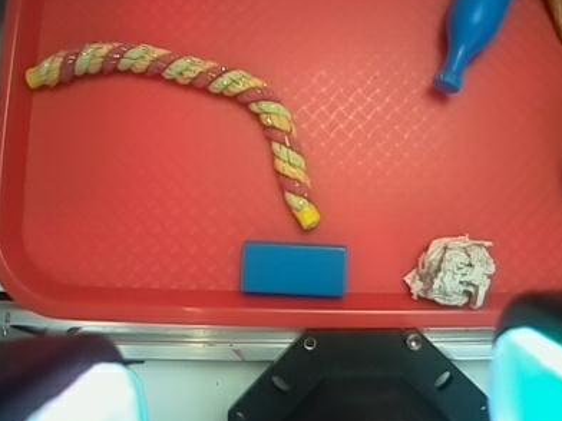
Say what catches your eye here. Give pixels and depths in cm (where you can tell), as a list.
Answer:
- crumpled paper ball (453,271): 26.1 cm
- multicoloured rope (189,70)
- blue bottle (482,7): 26.9 cm
- flat blue block (296,268): 28.3 cm

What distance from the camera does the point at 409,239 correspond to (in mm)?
291

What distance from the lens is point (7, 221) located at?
0.297 m

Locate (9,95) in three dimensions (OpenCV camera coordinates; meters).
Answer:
(-0.170, -0.071, 0.295)

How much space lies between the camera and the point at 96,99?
0.305 metres

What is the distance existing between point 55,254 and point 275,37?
0.195m

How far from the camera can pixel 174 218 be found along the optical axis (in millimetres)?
300

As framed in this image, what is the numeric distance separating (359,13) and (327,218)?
0.136m

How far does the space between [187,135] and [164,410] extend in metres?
0.169

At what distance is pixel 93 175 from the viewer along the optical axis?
304mm

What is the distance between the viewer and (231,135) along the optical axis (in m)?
0.299

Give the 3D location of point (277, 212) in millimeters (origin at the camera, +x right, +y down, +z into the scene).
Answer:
(-2, 2, 296)

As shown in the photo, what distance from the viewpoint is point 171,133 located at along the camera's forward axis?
0.990 feet

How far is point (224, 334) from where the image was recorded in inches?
11.60

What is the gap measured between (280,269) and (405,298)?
0.077 metres
